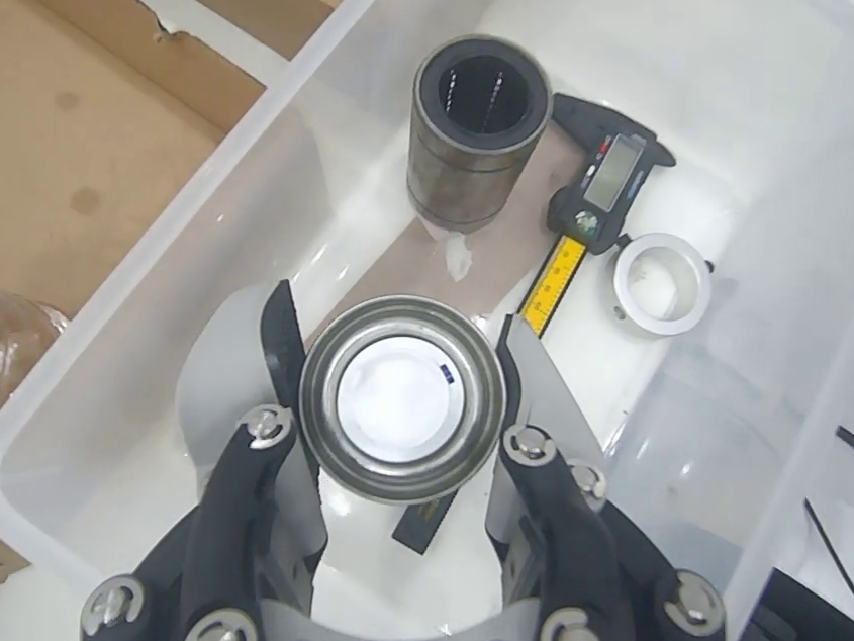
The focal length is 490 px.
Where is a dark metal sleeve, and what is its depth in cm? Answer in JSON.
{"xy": [479, 139], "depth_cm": 17.1}
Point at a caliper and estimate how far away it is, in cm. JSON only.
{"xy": [606, 184], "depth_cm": 23.1}
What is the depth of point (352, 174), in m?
0.23
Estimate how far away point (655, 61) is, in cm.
22.8
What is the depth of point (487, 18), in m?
0.26
